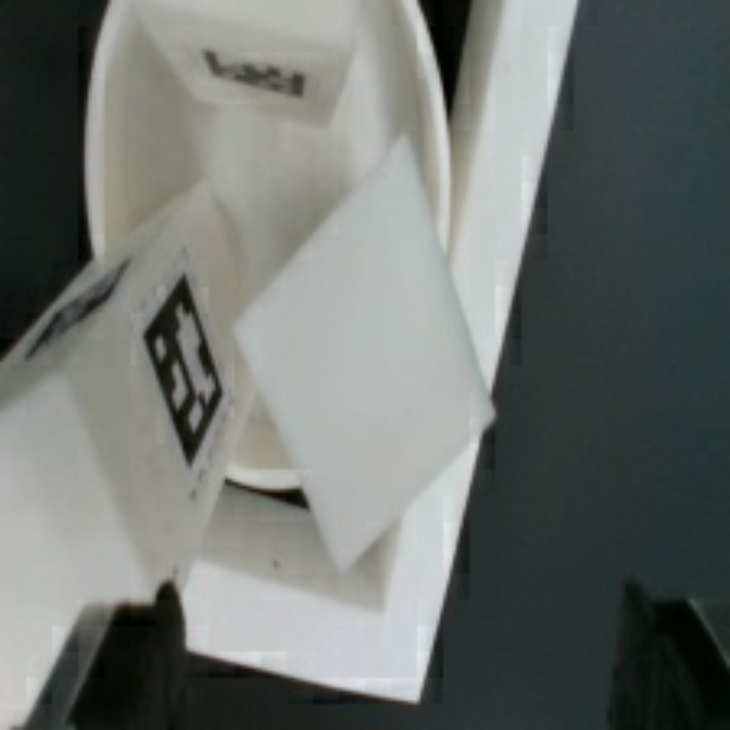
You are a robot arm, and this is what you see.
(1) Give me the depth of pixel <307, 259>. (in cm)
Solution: Pixel <307, 259> sits about 9.1 centimetres away.
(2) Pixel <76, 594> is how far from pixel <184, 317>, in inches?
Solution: About 1.7 inches, straight-line.
